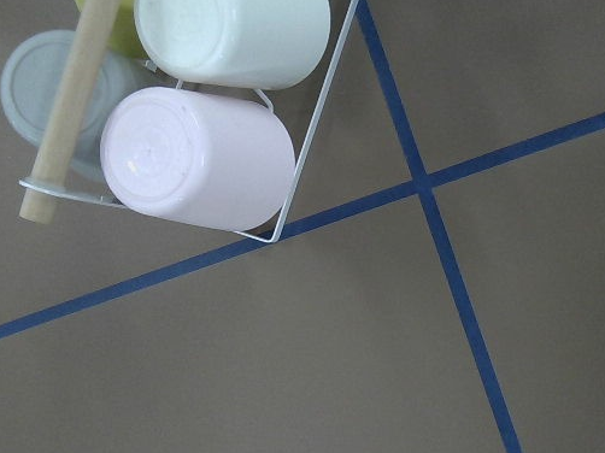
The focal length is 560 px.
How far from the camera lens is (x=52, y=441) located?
441mm

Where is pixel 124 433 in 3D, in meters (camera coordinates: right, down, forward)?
(-0.135, 0.158, 0.428)

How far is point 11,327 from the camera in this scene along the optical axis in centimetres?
45.2

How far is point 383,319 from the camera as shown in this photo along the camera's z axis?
38.8 centimetres

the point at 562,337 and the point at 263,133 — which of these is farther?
the point at 562,337

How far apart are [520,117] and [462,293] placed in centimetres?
12.4

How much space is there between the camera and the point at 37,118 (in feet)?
0.88

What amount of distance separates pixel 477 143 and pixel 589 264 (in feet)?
0.35

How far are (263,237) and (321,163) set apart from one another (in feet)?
0.22

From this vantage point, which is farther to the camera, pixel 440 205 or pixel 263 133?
pixel 440 205

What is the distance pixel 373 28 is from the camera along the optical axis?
1.302 feet

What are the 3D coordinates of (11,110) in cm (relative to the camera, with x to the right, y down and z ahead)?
(-13.6, -5.4, 27.0)

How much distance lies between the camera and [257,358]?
40.7 centimetres

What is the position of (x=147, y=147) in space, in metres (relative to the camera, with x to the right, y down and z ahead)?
(-0.069, -0.035, 0.254)

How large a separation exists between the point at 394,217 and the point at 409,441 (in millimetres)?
156

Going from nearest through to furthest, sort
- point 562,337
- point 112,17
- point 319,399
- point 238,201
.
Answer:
1. point 112,17
2. point 238,201
3. point 562,337
4. point 319,399

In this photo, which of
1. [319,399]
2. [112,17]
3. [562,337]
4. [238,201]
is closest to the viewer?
[112,17]

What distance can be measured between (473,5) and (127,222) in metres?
0.29

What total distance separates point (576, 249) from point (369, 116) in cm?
16.6

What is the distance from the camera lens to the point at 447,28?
386 mm

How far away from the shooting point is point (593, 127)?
0.36m

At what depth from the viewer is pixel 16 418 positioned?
448 millimetres
